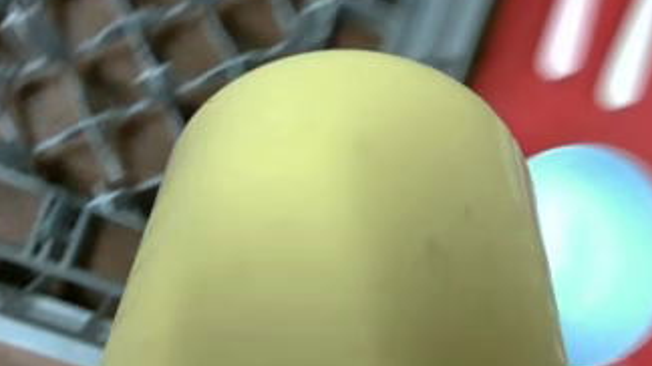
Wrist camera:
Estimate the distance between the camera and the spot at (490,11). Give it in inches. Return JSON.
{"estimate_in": 15}
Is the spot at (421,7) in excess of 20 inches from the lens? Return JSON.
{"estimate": false}
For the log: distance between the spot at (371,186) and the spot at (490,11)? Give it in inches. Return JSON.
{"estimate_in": 13}
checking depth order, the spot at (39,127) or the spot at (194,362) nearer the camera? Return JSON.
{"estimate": "spot at (194,362)"}
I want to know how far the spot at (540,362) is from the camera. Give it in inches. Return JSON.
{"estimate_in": 3}
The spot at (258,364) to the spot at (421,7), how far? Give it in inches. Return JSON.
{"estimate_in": 11}
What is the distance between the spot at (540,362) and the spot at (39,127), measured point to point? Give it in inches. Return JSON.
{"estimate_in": 12}
